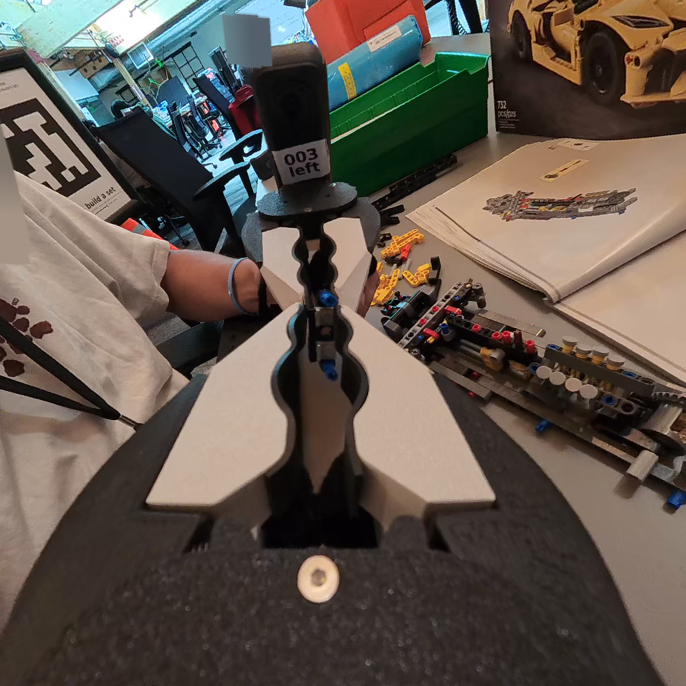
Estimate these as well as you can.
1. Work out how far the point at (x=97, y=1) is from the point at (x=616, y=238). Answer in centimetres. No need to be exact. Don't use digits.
six hundred seventy-five centimetres
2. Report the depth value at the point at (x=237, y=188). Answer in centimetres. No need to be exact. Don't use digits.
two hundred seventy centimetres
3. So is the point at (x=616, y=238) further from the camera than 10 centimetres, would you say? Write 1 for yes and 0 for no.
1
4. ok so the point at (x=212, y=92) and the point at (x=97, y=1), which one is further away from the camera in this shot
the point at (x=97, y=1)
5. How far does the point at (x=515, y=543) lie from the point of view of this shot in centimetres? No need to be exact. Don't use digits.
six centimetres
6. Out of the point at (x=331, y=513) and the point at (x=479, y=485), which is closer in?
the point at (x=479, y=485)
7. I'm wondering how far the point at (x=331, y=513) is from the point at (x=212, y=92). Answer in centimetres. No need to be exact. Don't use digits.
three hundred sixty-one centimetres
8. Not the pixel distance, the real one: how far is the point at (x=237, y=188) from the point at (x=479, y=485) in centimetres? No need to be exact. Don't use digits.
three hundred five centimetres
